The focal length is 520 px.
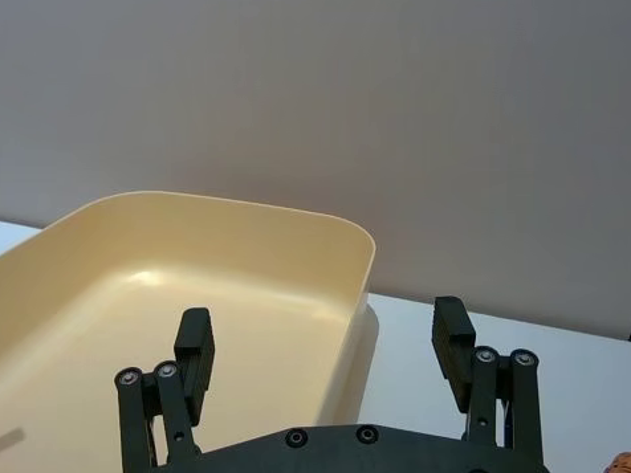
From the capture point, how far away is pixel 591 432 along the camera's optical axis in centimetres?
34.3

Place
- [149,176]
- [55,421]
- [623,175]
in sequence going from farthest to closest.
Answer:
[149,176]
[623,175]
[55,421]

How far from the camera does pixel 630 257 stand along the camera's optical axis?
39.0 cm

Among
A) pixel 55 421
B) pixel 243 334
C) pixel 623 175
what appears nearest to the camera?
pixel 55 421

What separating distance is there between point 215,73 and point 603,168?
0.30m

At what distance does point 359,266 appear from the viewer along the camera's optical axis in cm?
40.6

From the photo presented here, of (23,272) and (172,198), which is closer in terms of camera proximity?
(23,272)

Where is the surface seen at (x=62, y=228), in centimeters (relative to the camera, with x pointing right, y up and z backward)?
(-20.0, 0.6, -40.9)

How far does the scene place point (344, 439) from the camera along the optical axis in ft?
0.38

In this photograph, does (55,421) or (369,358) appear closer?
(55,421)

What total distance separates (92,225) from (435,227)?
0.29 metres

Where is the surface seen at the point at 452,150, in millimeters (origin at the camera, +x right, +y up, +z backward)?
(104, 65, -393)

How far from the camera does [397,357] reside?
15.68 inches

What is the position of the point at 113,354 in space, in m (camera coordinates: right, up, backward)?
(-0.151, -0.088, -0.392)

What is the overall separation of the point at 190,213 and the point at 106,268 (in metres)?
0.09

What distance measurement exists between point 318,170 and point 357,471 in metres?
0.34

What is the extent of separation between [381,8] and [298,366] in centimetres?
26.3

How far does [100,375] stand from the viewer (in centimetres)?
37.3

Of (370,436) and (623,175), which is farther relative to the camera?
(623,175)

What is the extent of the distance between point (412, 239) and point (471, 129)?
105 millimetres

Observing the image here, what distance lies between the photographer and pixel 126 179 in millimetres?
504

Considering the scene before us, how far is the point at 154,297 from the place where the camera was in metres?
0.46

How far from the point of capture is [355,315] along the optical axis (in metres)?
0.33
